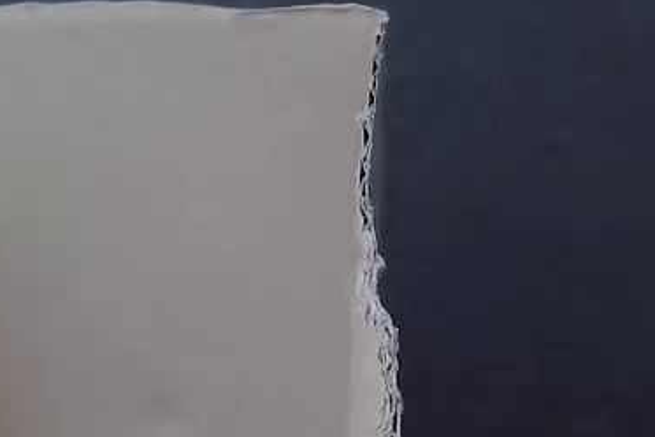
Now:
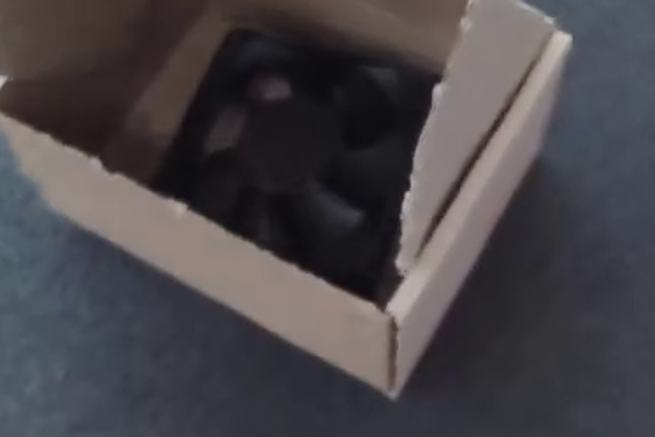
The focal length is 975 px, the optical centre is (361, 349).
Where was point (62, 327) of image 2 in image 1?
out of view
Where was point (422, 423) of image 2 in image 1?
out of view
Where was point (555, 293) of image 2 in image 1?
out of view
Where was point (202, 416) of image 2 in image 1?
out of view
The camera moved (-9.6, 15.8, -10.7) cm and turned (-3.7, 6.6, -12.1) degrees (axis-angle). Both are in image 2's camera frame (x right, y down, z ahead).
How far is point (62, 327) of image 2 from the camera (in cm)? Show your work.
Same point in image 1: out of view, so can't triangulate
Depth by eye ≈ 40.0 cm
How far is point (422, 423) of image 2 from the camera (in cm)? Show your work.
Same point in image 1: out of view, so can't triangulate
Depth by eye ≈ 38.0 cm
